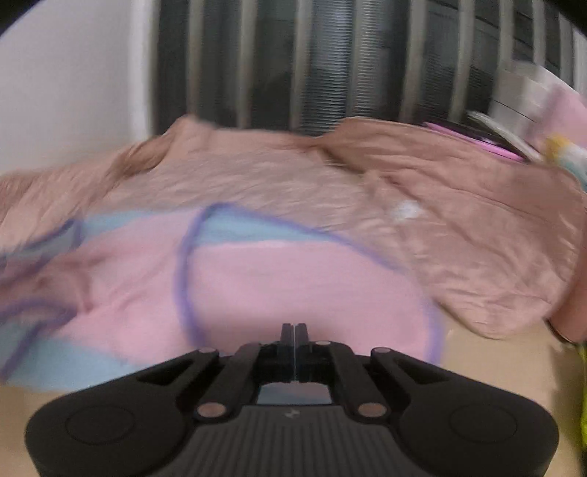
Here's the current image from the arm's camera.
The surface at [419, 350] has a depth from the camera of 18.2 cm.
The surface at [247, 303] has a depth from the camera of 21.5 cm.
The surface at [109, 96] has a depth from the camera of 53.0 cm.
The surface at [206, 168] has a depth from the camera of 49.2 cm.
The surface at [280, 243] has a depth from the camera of 28.8 cm.
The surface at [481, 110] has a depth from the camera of 49.2 cm.
